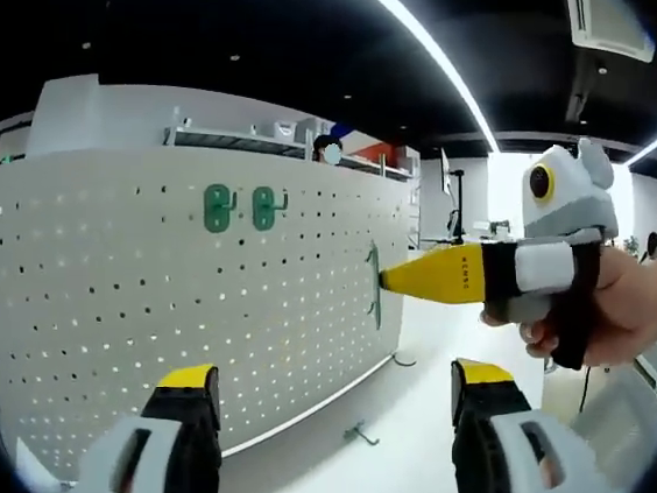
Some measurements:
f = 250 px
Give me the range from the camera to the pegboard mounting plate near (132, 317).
0.159 m.
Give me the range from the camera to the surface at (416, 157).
4.570 m.
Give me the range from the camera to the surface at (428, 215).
5.077 m.
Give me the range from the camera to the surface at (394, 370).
0.451 m.
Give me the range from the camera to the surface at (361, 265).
0.376 m.
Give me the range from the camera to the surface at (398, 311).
0.491 m.
